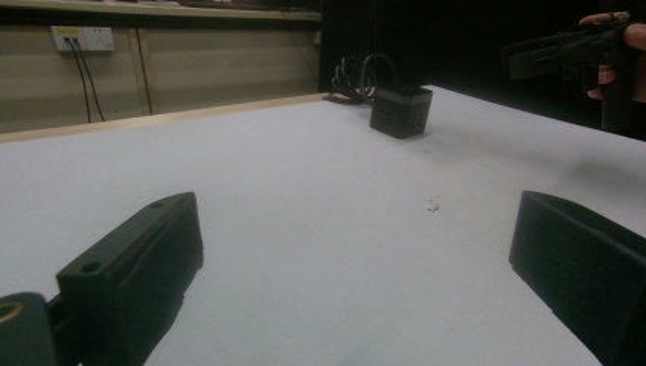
Q1. Which is closer: pixel 241,211, pixel 175,66?
A1. Pixel 241,211.

Q2. Tell me the distance between the camera and pixel 532,339. No need to be exact.
A2. 0.18 m.

Q3. Farther one, pixel 474,346 or pixel 550,144?
A3. Pixel 550,144.

Q4. What's the camera's distance to pixel 530,266? No need to be exact.
A4. 0.08 m.

Q5. What's the depth to pixel 118,203? No need to be exact.
A5. 0.26 m.

Q6. How far are pixel 474,346 and pixel 530,266 from each other? No need to be exact.
A6. 0.12 m.

